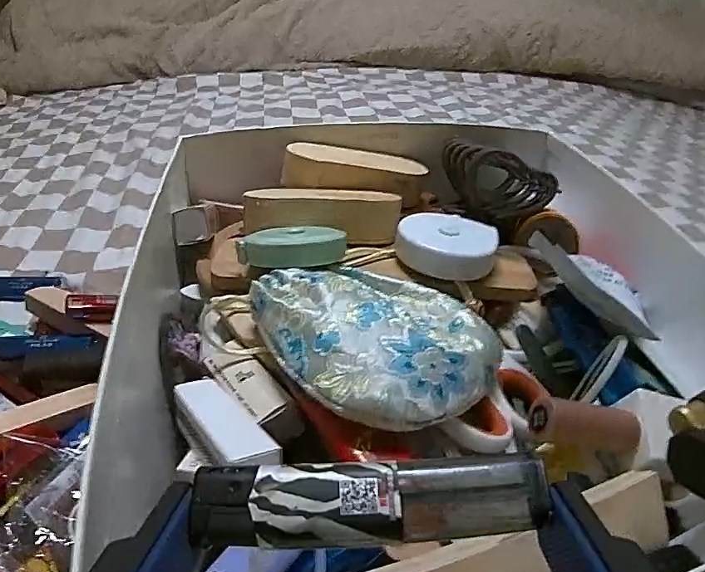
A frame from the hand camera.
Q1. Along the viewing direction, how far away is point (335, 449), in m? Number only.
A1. 0.169

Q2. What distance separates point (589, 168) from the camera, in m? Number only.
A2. 0.306

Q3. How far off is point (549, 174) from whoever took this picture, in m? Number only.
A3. 0.281

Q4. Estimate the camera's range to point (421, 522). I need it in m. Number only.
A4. 0.100

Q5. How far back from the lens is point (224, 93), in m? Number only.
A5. 0.796

